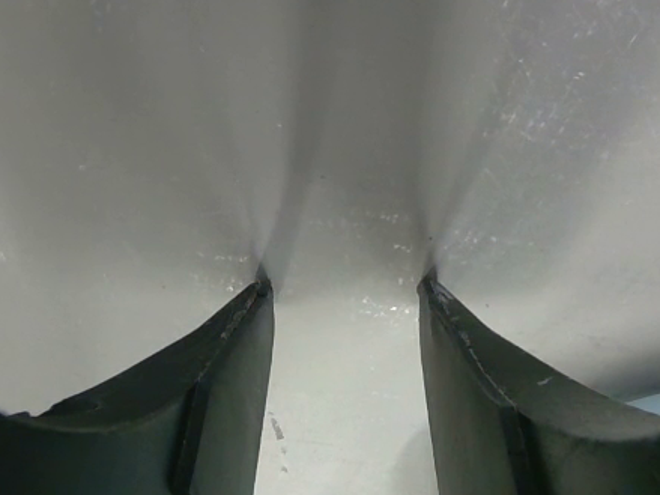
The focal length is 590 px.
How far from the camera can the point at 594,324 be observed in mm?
158

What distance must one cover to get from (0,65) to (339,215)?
0.237 ft

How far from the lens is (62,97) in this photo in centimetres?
11.1

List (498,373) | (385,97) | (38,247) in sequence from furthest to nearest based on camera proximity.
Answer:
1. (38,247)
2. (385,97)
3. (498,373)

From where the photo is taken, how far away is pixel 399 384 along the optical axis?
18.4cm

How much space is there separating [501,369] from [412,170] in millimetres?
47

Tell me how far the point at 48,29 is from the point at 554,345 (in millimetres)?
145

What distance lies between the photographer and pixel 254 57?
4.07 inches

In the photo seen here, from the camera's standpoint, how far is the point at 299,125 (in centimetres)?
11.4

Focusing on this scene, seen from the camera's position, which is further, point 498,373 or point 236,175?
point 236,175

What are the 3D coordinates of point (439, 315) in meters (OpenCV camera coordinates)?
(0.022, 0.014, 0.119)

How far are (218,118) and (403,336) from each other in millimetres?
83

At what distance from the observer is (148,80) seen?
4.24 inches

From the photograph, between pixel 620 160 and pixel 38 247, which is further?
pixel 38 247

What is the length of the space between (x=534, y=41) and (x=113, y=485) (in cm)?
9.1

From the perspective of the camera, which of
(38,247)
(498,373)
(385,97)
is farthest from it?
(38,247)

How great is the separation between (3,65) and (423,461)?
19.0cm

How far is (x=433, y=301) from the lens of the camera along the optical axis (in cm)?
12.9

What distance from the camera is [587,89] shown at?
0.10 m

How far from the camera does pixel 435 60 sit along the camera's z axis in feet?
0.34

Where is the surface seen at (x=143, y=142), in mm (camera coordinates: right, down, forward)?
(-38, -21, 118)

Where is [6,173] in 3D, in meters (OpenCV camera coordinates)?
(-0.070, -0.016, 0.126)

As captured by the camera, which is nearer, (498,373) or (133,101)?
(498,373)
